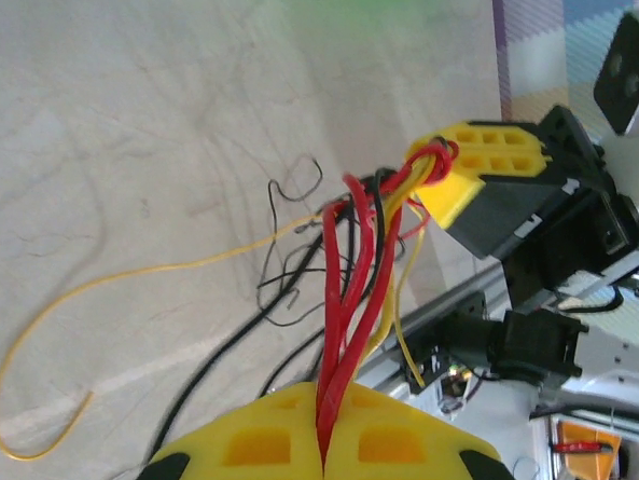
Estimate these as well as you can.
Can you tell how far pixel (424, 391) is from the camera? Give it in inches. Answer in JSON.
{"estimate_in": 19.7}

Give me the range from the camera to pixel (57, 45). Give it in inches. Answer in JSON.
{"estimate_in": 9.5}

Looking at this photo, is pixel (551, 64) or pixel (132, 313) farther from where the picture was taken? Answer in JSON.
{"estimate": "pixel (551, 64)"}

